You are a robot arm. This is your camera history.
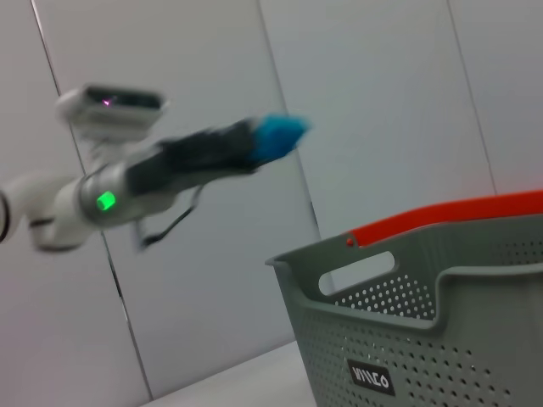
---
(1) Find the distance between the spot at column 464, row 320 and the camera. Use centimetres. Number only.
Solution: 30.2
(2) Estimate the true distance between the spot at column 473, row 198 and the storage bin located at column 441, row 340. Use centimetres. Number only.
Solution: 32.0
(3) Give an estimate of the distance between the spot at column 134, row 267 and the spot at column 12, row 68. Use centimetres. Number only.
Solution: 35.9
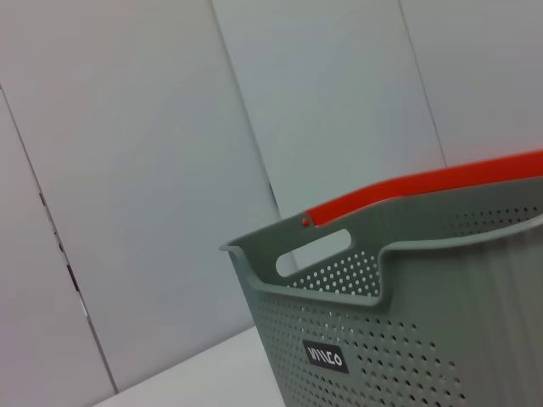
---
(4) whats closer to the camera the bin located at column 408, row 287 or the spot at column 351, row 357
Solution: bin located at column 408, row 287
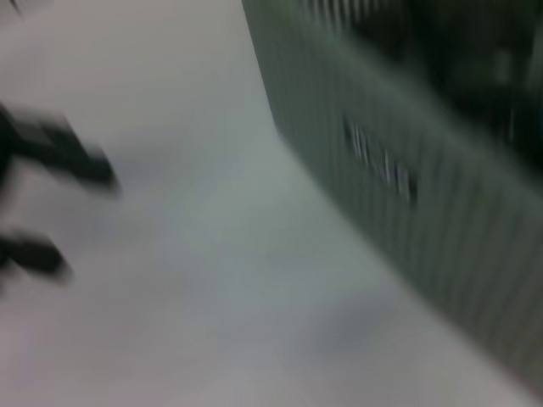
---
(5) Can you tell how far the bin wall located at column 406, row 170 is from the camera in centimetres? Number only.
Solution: 24.9
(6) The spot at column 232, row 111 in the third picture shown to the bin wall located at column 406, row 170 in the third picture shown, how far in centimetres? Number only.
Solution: 21.8
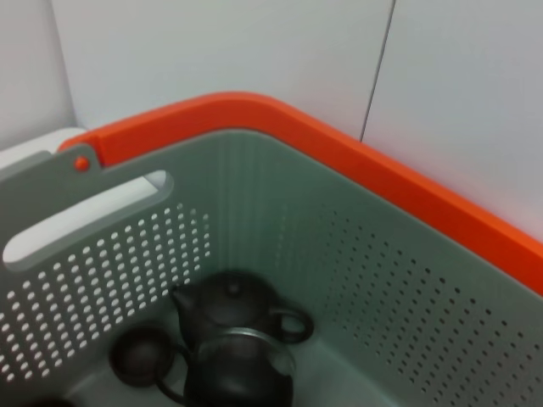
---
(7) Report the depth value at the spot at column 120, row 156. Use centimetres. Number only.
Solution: 32.4
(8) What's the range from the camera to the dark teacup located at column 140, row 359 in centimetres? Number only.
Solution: 40.3
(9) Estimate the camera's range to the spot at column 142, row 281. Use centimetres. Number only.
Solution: 39.2
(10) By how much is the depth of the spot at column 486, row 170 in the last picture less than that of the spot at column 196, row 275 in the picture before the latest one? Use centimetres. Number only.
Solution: 7.0
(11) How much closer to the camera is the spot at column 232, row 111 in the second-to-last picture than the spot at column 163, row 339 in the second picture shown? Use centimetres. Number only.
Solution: 42.6
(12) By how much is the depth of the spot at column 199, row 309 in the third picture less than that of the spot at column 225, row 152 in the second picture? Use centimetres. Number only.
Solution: 58.4
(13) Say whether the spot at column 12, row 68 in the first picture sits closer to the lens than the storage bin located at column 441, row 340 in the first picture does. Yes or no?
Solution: no
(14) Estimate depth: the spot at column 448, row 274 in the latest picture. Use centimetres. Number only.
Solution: 30.9
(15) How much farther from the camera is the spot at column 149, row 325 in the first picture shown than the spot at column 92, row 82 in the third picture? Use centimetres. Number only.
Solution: 36.7
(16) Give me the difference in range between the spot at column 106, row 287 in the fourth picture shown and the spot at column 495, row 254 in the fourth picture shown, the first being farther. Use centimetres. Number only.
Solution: 8.7
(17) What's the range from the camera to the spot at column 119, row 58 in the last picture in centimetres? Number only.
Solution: 51.7
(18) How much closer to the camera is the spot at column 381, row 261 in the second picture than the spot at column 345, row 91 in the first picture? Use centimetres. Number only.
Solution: 49.8
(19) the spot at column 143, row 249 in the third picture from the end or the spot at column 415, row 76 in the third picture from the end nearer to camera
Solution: spot at column 415, row 76 in the third picture from the end
